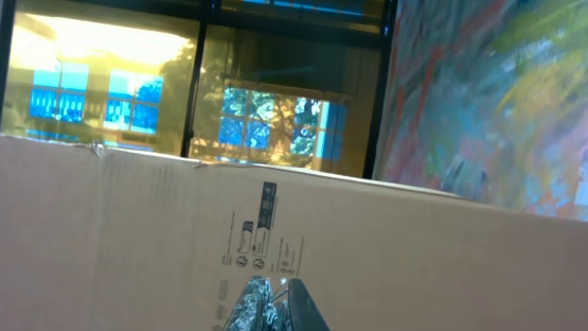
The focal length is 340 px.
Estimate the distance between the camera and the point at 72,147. 42.9 cm
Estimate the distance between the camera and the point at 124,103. 281.2 cm
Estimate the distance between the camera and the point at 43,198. 43.7 cm
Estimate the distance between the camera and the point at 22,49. 271.9 cm
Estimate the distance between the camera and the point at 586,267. 46.8 cm
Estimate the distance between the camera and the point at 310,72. 290.6 cm
